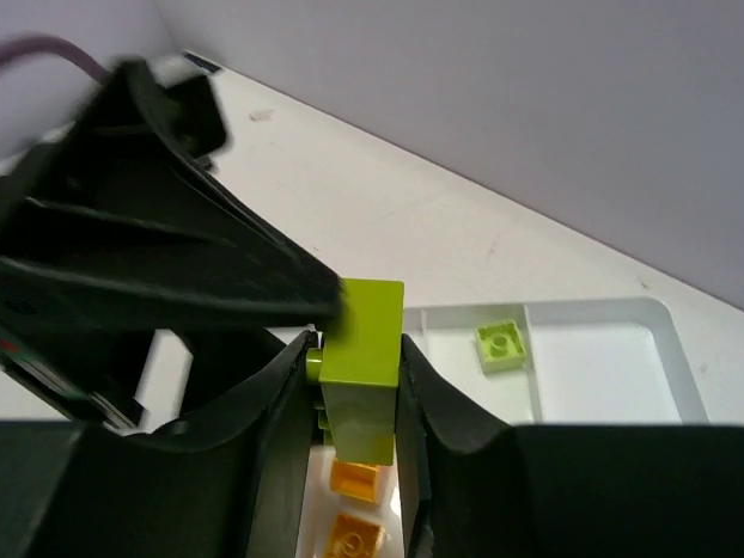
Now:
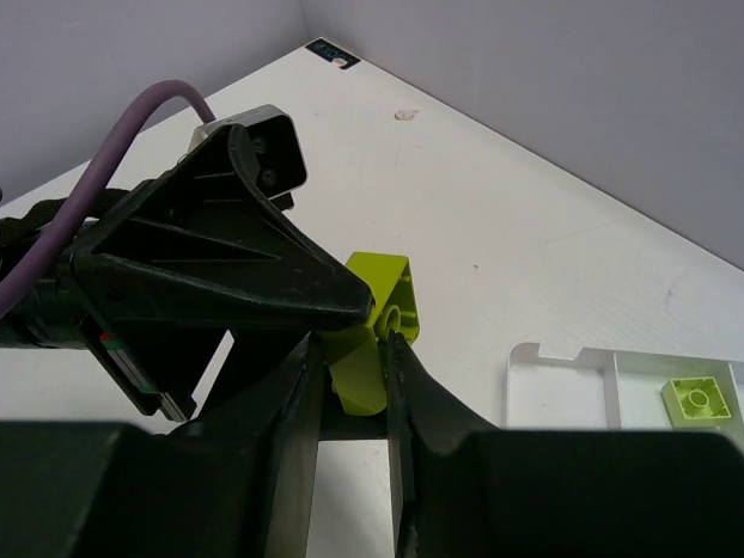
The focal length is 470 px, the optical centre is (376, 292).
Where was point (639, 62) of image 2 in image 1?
[424, 37]
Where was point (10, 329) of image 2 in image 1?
moved
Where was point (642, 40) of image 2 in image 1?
[420, 16]
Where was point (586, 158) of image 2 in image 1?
[416, 134]
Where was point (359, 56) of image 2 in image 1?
[220, 64]
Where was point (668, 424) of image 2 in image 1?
[480, 370]
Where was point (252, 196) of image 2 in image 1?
moved
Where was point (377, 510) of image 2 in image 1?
hidden
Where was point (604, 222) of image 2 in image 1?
[436, 192]
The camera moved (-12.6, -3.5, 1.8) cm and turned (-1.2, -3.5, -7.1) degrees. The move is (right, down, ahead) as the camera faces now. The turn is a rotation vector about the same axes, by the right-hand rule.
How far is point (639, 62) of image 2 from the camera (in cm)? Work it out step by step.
Same point in image 1: (424, 37)
Lens distortion: small
Without the rotation = (424, 37) rotated by (1.2, 3.5, 7.1) degrees = (486, 31)
Shift in x = 486 − 639 = -153 px
Pixels from centre = 486 − 376 = 110 px
Depth = (focal length × move right − pixels from centre × move ahead) ÷ shift = (470 × (-12.6) − 110 × 1.8) ÷ (-153) = (-5922 − 198) ÷ (-153) = -6120 ÷ (-153) = 40.0 cm
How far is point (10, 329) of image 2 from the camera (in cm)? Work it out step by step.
Same point in image 1: it moved, so can't triangulate
Estimated depth ≈ 19.1 cm
